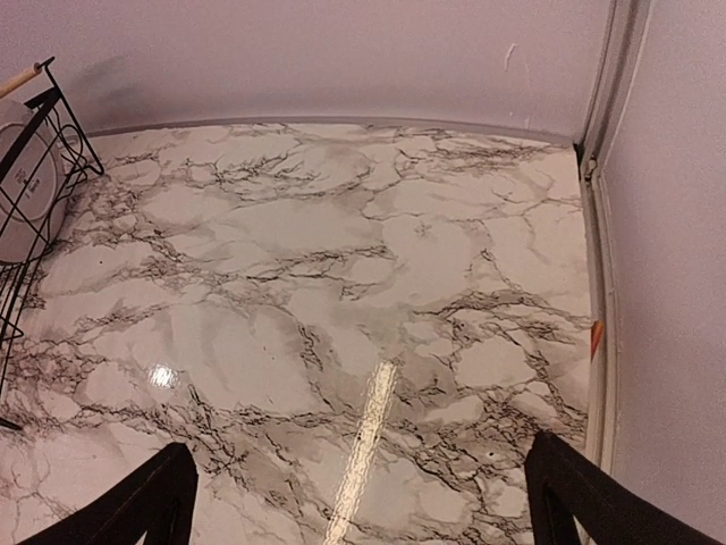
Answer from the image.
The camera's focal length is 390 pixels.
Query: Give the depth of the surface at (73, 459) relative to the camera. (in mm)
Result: Depth: 259mm.
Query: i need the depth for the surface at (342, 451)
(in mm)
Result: Maybe 245mm.
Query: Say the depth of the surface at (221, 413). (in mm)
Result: It's 271mm away.
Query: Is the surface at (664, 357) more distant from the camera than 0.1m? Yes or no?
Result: yes
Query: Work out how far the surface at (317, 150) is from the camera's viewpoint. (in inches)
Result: Maybe 17in.
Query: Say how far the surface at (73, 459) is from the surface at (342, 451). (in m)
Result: The distance is about 0.25m.
